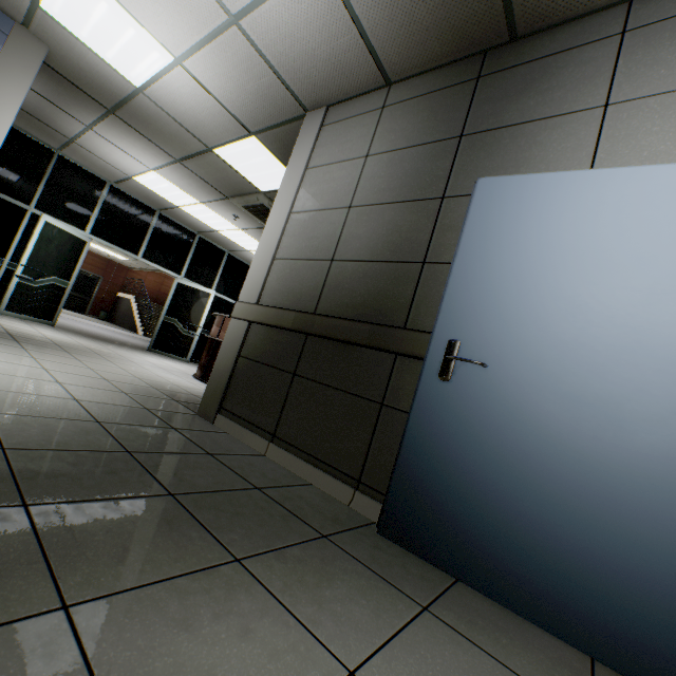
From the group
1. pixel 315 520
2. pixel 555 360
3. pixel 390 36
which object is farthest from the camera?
pixel 390 36

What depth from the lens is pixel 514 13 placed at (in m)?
2.19

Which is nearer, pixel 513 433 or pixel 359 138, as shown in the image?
pixel 513 433

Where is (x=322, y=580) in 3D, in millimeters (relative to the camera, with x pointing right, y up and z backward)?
(-55, -868, -1210)

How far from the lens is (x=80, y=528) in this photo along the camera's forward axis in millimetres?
1070

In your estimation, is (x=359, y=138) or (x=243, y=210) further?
(x=243, y=210)

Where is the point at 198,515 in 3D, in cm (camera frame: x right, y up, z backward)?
(-57, -72, -137)

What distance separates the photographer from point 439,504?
62.7 inches

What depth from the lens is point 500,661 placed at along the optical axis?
1.08m

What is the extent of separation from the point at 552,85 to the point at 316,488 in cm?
294

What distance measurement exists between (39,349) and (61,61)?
3420 millimetres

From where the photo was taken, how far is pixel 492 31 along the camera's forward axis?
2.32 metres

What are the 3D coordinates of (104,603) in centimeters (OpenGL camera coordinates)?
(-57, -65, -83)

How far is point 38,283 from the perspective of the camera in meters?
6.46

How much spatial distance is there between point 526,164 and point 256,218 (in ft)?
17.9

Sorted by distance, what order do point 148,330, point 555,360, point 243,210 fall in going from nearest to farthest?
point 555,360 < point 243,210 < point 148,330

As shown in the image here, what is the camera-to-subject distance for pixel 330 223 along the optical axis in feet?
9.59

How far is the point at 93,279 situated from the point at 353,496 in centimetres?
2150

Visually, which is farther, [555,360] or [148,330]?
[148,330]

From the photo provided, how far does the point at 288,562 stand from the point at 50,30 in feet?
18.1

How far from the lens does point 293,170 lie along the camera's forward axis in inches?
135

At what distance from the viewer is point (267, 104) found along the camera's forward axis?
3.64 meters

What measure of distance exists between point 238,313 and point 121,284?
1978 centimetres
